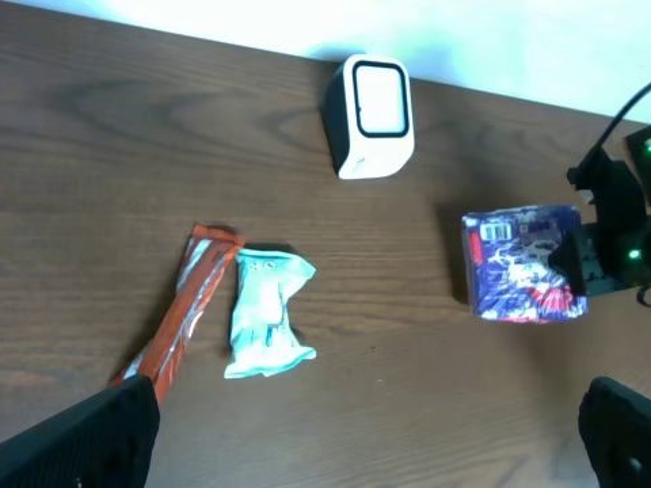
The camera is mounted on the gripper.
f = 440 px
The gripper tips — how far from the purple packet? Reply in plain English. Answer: About 16.3in.
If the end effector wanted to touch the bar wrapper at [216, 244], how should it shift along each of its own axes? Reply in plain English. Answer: It's 5.6in to the left, 4.3in down and 11.9in forward in the gripper's frame.
